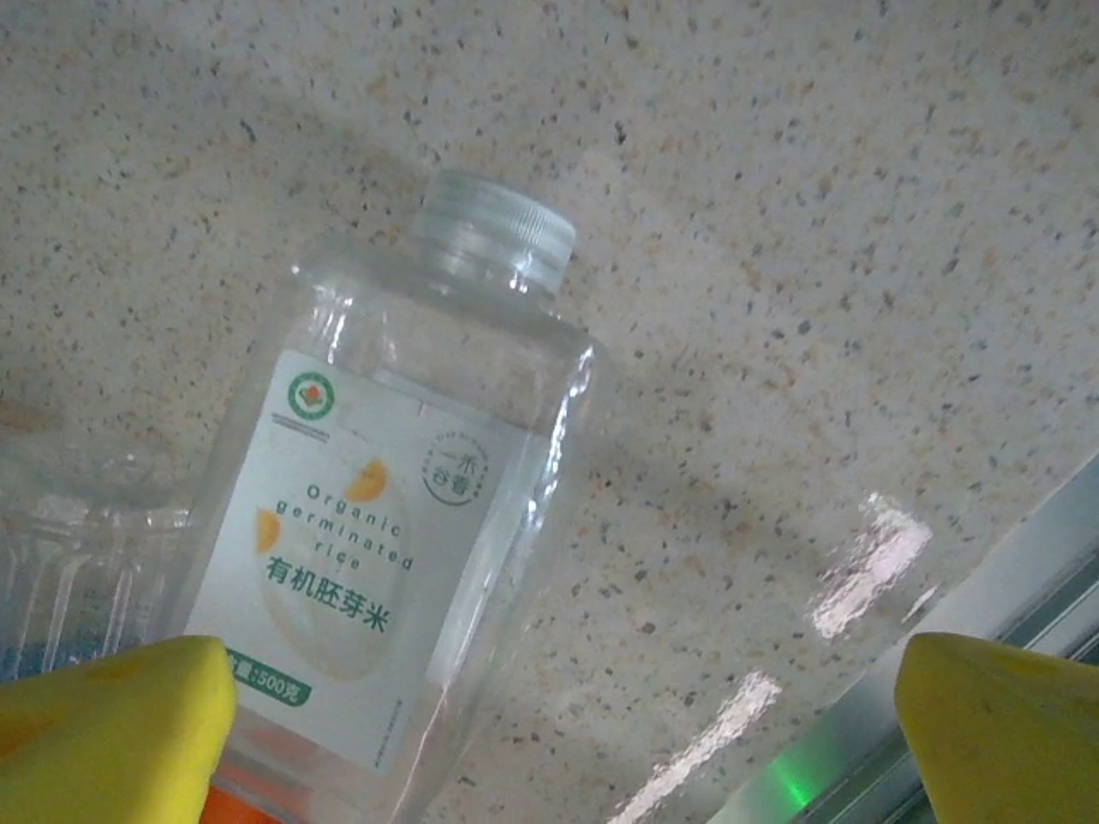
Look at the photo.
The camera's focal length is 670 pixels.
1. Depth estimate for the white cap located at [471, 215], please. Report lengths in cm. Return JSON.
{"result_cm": 15.9}
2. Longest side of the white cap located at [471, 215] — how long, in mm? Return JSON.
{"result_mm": 38}
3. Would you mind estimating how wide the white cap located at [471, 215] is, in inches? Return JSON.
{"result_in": 0.7}
